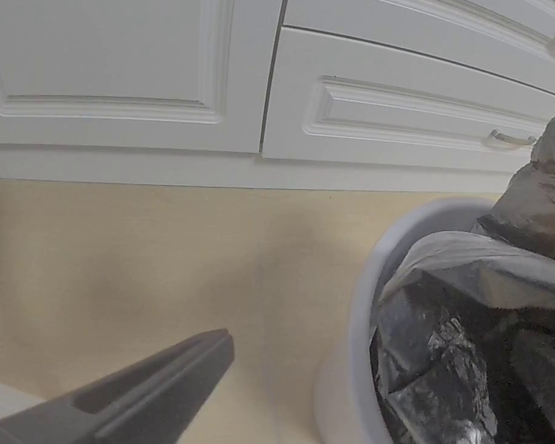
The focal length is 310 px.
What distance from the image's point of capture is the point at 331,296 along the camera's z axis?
0.41m

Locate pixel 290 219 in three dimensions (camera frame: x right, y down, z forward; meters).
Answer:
(0.018, -0.003, 0.474)

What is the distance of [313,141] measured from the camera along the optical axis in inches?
16.18

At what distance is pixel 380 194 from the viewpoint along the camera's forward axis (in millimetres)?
519

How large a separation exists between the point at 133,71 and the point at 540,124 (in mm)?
603

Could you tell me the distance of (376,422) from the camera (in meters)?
0.12

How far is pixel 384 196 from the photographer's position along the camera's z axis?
51.7 cm

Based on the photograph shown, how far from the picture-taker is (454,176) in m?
0.49

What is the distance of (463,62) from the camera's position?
304mm

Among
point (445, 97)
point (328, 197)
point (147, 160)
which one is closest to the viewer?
point (445, 97)

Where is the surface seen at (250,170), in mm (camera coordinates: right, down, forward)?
(-40, -74, 459)

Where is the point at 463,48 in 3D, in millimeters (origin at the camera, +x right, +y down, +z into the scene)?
(210, -206, 288)

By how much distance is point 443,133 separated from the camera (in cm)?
40.4

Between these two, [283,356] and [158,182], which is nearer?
[283,356]

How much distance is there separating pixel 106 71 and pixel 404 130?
379 millimetres

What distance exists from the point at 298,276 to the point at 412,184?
261 mm

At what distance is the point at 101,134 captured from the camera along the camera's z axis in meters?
0.38

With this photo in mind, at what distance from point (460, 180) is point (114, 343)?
585 mm

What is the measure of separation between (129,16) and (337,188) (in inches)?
14.70

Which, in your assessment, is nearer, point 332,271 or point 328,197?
point 332,271

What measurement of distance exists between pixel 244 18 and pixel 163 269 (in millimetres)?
307

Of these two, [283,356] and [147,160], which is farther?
[147,160]

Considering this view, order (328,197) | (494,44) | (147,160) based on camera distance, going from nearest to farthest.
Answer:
1. (494,44)
2. (147,160)
3. (328,197)
